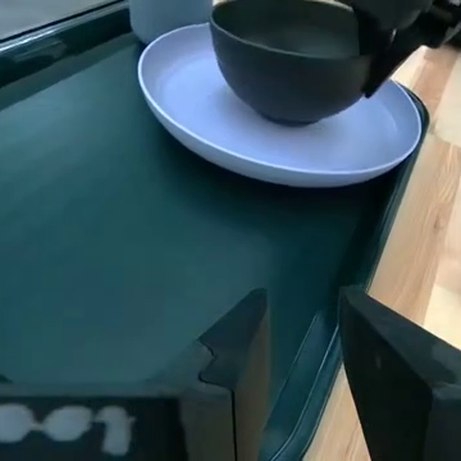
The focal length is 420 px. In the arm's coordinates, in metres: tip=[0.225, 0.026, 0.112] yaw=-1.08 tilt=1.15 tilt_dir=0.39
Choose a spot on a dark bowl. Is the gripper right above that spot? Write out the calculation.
Dark bowl: pixel (293, 64)
Where the gripper would land: (236, 453)
Offset right in the image ~ 0.009 m
Offset up in the image ~ 0.217 m
Image right, in the arm's axes = (cos(yaw), sin(yaw)) = (cos(-1.08), sin(-1.08)) = (0.471, -0.882)
Image up, in the arm's axes = (-sin(yaw), cos(yaw)) = (0.882, 0.471)
Move = offset right * image right + offset up * image up = 0.009 * (0.471, -0.882) + 0.217 * (0.882, 0.471) = (0.196, 0.094) m
New position = tip + move = (0.225, 0.026) + (0.196, 0.094) = (0.421, 0.120) m
Length of the move = sqrt(0.196**2 + 0.094**2) = 0.217 m
Lined up (within 0.02 m)? 0.217 >= 0.02, so no
